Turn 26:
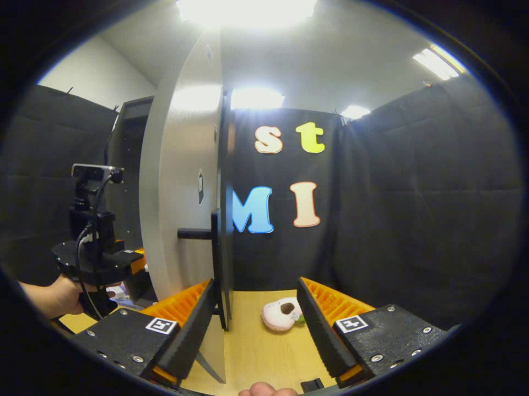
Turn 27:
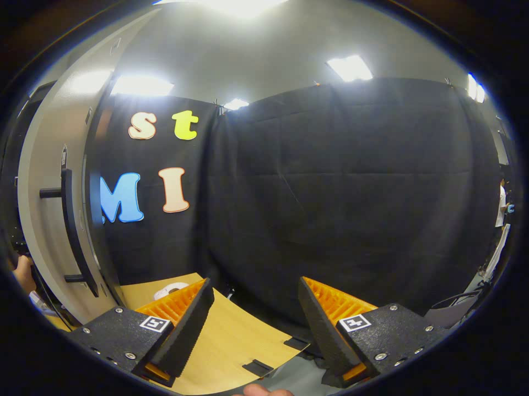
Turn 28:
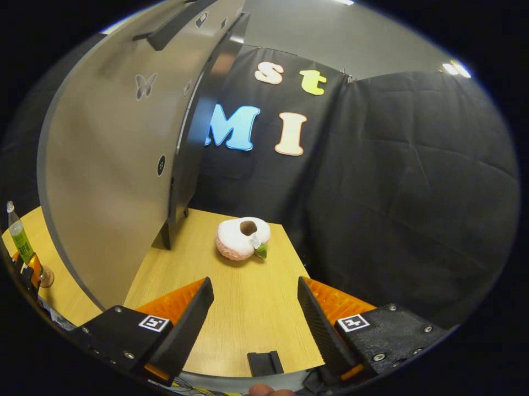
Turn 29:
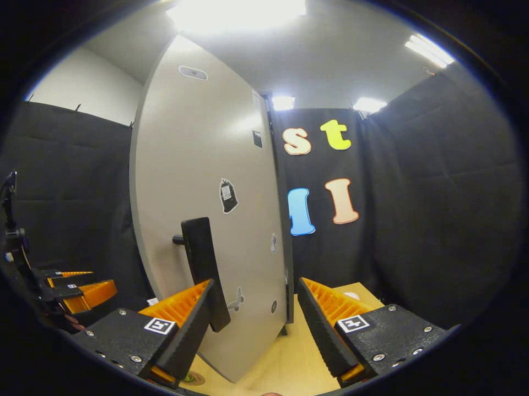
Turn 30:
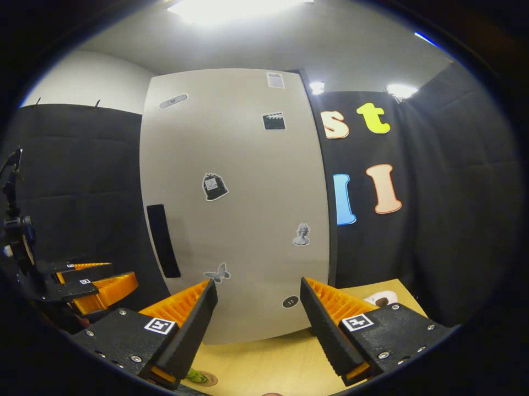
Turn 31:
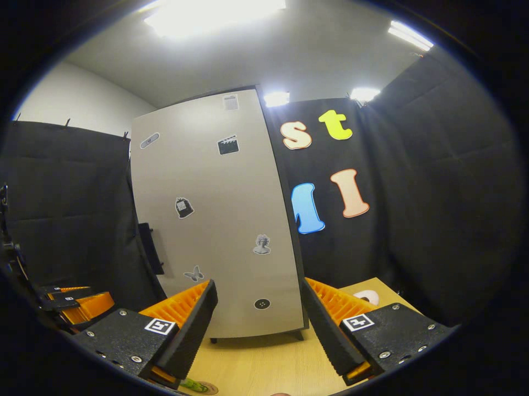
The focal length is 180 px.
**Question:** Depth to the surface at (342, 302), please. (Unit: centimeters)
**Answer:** 9.2 cm

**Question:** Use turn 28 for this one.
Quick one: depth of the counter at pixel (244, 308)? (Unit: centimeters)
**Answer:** 34.2 cm

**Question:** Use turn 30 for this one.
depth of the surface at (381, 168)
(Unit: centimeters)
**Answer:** 77.2 cm

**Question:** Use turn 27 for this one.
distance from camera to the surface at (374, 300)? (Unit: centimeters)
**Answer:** 57.6 cm

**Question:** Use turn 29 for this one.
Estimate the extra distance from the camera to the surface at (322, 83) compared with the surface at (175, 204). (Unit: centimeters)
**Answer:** 148.8 cm

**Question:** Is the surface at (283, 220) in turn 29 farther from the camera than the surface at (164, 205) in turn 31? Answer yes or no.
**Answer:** yes

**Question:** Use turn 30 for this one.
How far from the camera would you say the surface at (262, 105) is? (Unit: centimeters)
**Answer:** 30.5 cm

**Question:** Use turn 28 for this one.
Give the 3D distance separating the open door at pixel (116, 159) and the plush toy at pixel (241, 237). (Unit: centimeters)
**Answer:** 41.0 cm

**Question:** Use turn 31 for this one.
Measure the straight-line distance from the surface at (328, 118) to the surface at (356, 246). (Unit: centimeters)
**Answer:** 88.1 cm

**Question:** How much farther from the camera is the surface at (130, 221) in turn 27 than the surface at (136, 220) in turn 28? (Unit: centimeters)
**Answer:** 46.1 cm

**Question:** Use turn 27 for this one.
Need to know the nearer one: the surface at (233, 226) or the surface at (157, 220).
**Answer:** the surface at (157, 220)

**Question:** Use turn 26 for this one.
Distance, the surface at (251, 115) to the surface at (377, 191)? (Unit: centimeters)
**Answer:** 92.8 cm

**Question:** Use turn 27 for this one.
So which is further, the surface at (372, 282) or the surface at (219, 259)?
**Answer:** the surface at (219, 259)

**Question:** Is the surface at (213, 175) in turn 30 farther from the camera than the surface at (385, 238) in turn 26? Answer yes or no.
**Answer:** no

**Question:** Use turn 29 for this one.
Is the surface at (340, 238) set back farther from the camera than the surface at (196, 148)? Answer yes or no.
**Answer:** yes

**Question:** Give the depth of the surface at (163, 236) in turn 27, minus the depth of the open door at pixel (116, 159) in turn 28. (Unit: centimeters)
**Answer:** 66.9 cm

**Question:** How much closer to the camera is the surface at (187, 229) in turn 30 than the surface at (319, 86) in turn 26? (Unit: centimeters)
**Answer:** 144.1 cm

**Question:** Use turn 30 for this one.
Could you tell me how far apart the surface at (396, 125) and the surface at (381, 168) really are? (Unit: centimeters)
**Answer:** 37.8 cm

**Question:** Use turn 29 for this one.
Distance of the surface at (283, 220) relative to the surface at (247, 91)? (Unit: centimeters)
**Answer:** 36.3 cm

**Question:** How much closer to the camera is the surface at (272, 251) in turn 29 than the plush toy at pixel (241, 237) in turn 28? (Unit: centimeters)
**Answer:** 13.0 cm

